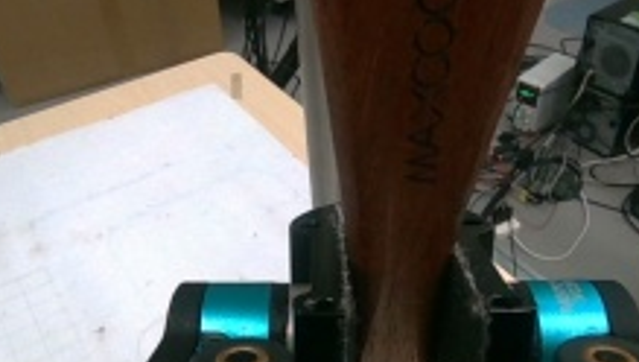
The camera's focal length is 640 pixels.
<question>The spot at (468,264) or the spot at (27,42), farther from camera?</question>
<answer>The spot at (27,42), it's more distant.</answer>
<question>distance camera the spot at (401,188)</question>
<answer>It's 7.6 cm away.</answer>
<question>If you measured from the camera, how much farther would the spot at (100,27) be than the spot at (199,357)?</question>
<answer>202.0 cm behind.</answer>
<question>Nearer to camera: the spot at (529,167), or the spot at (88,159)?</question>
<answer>Should be the spot at (88,159).</answer>
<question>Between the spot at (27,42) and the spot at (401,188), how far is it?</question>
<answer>Just about 219.3 cm.</answer>
